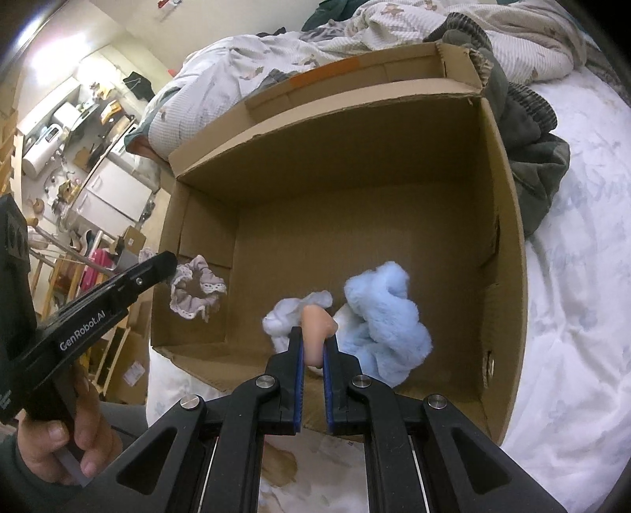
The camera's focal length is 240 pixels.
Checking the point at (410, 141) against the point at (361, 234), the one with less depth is the point at (410, 141).
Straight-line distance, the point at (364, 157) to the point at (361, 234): 2.8 inches.
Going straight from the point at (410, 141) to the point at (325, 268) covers 5.4 inches.
